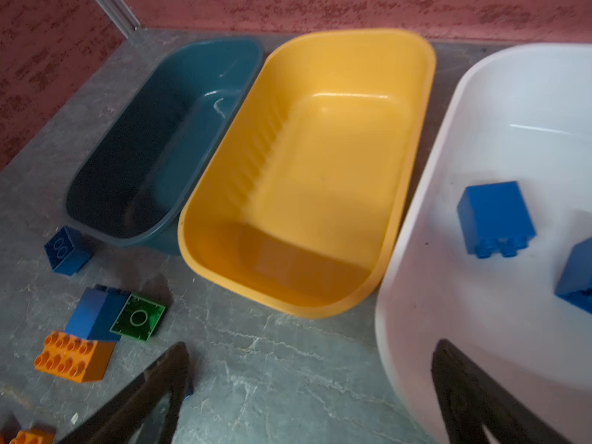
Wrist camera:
**how far is it point 550,345 to point 590,280
(in mm)**
about 46 mm

**Has point 291,105 got more than 200 mm of space between it and the camera? (yes/no)**
yes

**Work out how far the white container at 390,288 is from the camera's viewpoint. (in mm)**
about 135 mm

**I want the depth gap: how far behind the mustard yellow container at 282,303 is point 348,177 in mm?**
about 93 mm

**How far is point 550,345 from where the picture was taken in mm?**
about 152 mm

